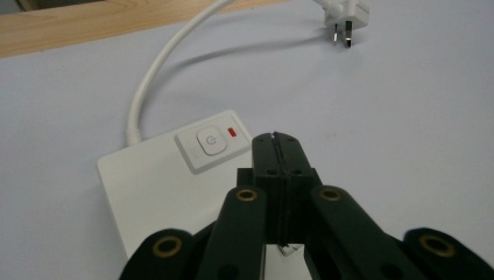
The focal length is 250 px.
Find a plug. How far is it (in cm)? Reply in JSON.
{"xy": [345, 12], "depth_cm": 23.7}
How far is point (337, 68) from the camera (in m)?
0.241
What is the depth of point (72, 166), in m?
0.156
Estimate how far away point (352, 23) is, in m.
0.248
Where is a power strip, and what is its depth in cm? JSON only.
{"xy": [169, 177], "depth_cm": 13.4}
